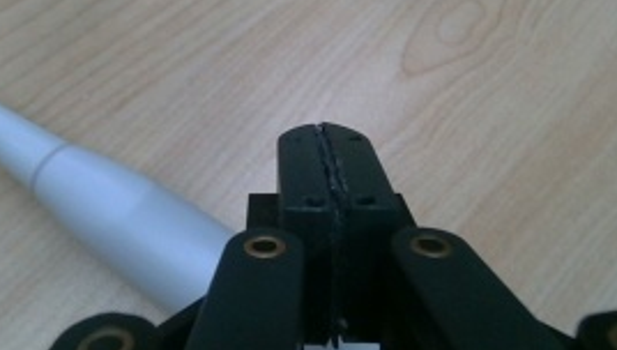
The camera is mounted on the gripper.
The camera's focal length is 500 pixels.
The offset in depth of the point at x=585, y=51 relative to the point at x=261, y=238 is 106 mm.
Weighing the point at x=401, y=86 against the point at x=33, y=127 for camera distance, the nearer is the point at x=33, y=127.
From the look of it, the point at x=51, y=49 is 149 mm from the camera.
From the viewpoint of this photo, the point at x=528, y=86 is 171 mm away.
Along the camera's viewing axis, the point at x=328, y=100 is 158 mm out.
